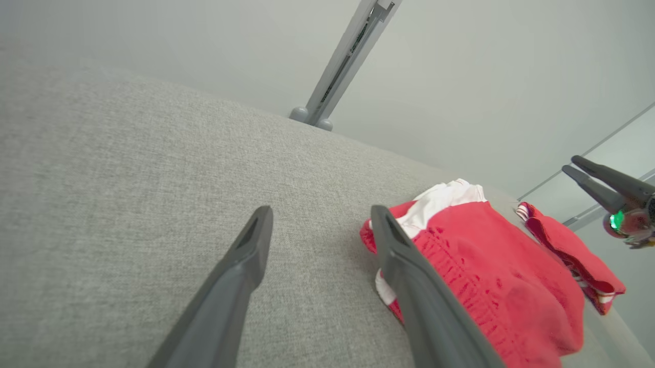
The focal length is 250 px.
distance camera to the point at 232,43 = 47.4 centimeters
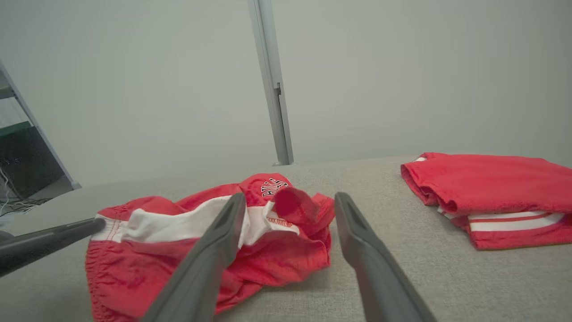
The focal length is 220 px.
distance camera to the point at 93,226 = 17.8 centimeters
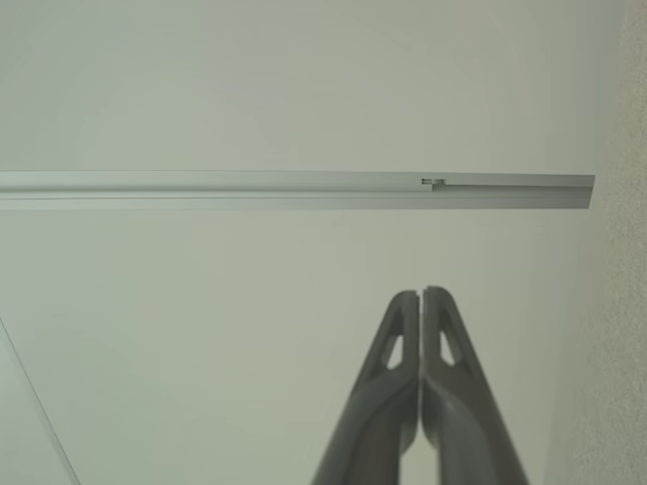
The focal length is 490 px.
distance camera to the point at 263,292 = 85.6 centimeters
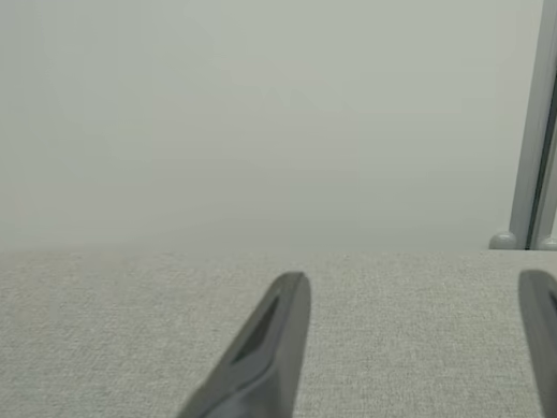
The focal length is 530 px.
distance camera to the point at 420,28 = 65.6 centimeters
